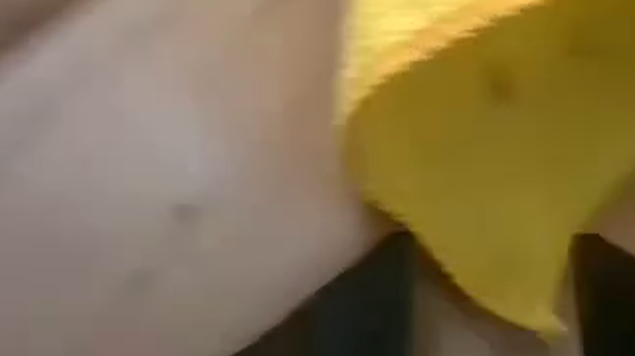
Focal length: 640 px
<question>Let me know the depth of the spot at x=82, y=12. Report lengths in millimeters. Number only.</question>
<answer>101</answer>
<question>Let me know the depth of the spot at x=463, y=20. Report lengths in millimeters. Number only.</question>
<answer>99</answer>
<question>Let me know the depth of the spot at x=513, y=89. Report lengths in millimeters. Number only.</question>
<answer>110</answer>
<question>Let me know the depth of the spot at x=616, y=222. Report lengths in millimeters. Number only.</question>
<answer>138</answer>
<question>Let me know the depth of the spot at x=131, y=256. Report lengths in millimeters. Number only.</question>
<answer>99</answer>
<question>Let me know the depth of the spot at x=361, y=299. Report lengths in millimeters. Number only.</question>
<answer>79</answer>
